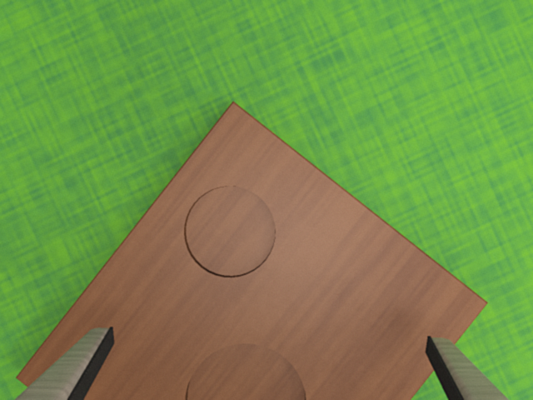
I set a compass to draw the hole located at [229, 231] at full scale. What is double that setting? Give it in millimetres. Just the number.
28

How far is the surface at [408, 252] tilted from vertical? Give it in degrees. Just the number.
90

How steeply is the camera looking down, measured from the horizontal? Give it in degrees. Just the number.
89

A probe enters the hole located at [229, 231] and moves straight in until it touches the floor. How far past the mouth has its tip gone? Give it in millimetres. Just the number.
4

